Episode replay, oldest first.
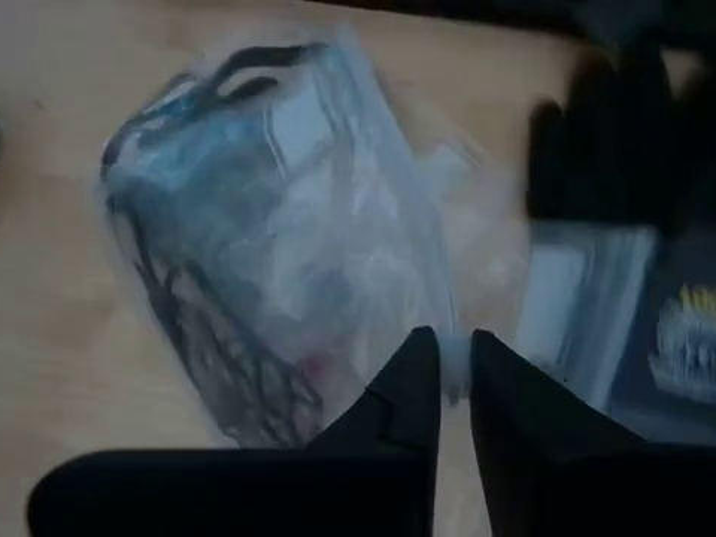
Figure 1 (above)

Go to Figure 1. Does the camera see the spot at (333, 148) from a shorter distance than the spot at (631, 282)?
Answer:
No.
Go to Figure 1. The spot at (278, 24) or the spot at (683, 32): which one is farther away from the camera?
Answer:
spot at (278, 24)
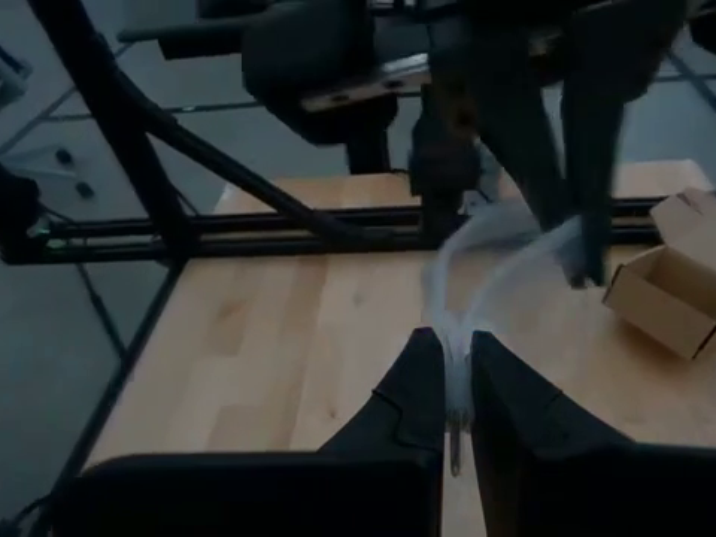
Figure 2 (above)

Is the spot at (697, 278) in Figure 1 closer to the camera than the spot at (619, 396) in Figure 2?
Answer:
Yes.
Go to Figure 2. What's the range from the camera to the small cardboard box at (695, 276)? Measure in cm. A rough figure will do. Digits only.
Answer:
50
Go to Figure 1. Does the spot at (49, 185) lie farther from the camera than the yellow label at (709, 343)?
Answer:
Yes.
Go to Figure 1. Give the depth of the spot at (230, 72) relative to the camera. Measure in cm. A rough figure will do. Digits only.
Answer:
24
